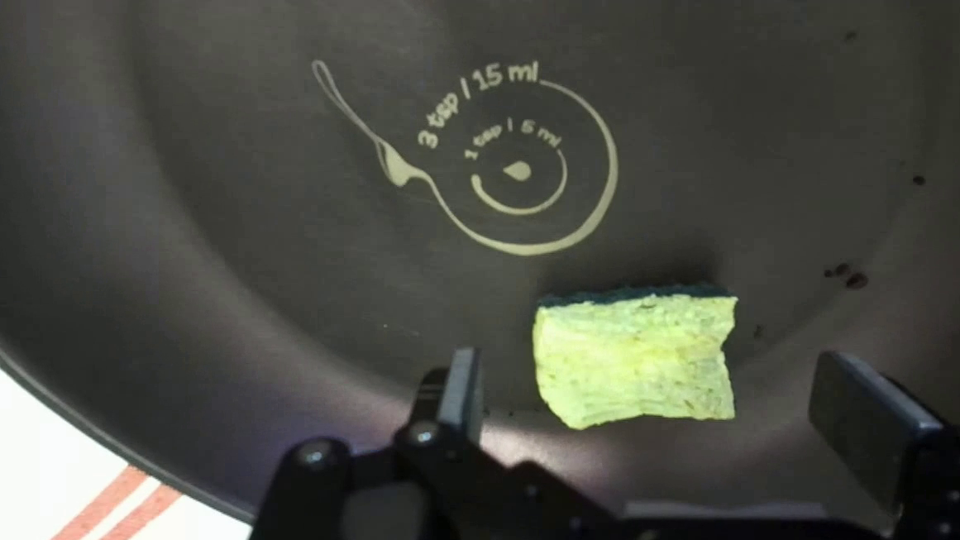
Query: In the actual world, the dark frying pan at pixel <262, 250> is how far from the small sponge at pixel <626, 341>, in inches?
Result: 5.0 in
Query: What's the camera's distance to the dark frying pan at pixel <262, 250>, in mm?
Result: 210 mm
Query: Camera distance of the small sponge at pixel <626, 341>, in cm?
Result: 19.1 cm
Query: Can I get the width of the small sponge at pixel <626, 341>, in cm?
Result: 5.9 cm
